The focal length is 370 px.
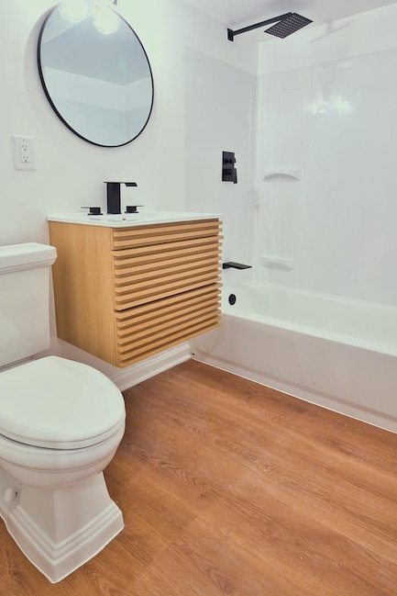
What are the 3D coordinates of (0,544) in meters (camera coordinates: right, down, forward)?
(-0.60, 0.74, 1.18)

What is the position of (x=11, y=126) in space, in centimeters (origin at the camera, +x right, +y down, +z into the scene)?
(-73, -67, 137)

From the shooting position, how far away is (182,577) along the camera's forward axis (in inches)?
43.1

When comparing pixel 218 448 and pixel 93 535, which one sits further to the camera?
pixel 218 448

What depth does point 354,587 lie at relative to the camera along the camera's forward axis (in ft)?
3.55

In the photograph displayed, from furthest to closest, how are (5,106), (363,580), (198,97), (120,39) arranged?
1. (198,97)
2. (120,39)
3. (5,106)
4. (363,580)

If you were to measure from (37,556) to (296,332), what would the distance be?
1.30 metres

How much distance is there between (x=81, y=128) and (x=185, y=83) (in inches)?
31.6

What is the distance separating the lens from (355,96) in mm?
2205

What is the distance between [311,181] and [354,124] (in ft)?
1.40

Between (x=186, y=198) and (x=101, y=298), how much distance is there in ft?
3.42

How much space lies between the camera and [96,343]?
1.50m

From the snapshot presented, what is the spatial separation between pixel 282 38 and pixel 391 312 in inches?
73.3

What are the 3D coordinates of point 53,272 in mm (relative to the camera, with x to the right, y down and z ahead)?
(-644, -122, 1622)

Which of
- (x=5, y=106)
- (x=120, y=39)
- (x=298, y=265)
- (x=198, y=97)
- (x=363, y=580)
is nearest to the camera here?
(x=363, y=580)

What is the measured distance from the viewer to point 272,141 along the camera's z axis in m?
2.61

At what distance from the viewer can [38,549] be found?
111 cm

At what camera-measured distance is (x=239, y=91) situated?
96.0 inches

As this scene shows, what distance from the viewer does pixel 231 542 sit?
3.92ft

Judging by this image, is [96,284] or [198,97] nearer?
[96,284]

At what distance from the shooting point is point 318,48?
2.27m

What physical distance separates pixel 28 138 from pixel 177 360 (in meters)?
1.43

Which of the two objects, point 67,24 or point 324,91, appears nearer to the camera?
point 67,24
